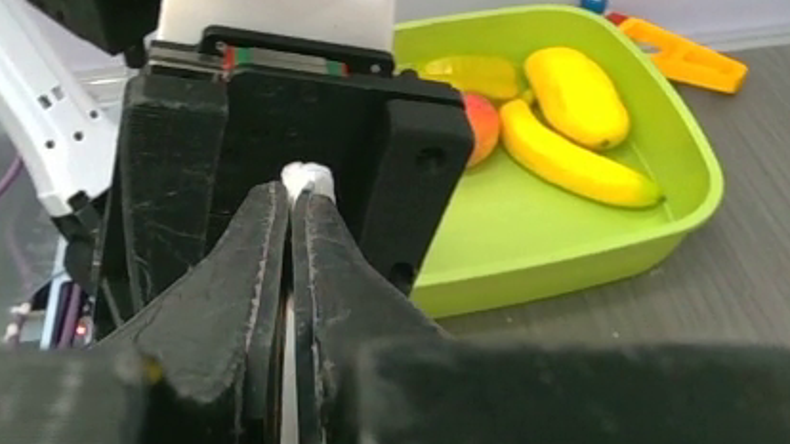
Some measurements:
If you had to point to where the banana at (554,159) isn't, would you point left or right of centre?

left

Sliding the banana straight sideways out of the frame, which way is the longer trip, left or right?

left

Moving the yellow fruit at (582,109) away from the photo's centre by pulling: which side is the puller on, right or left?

right

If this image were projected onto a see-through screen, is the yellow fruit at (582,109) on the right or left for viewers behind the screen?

left

